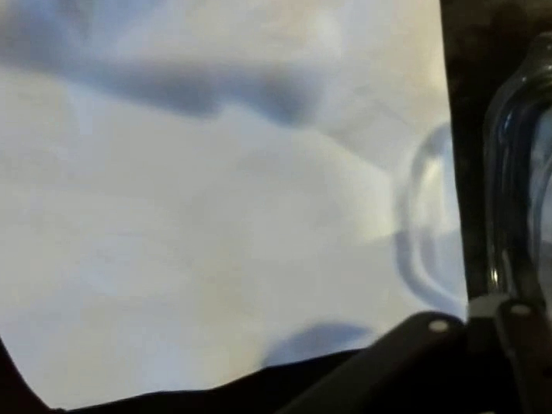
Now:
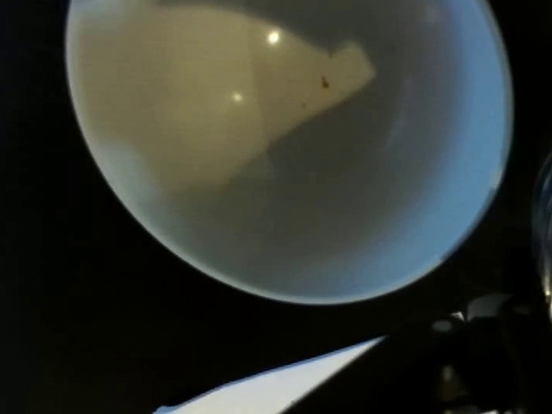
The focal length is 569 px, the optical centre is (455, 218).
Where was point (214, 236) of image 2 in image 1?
out of view
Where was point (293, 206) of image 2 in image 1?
out of view
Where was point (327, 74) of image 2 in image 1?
out of view
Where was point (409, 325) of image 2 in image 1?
on the gripper
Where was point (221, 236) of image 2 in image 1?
out of view
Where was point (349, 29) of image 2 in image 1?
out of view
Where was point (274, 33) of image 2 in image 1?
out of view
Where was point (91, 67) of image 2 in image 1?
out of view
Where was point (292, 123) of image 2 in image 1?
out of view
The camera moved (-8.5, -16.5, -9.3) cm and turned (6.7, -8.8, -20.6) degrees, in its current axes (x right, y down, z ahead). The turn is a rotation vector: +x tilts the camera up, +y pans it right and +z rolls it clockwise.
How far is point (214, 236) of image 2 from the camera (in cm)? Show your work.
Match in image 1: out of view, so can't triangulate
Depth ≈ 18.5 cm
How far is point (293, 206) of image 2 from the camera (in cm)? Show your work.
Match in image 1: out of view, so can't triangulate
Depth ≈ 20.0 cm
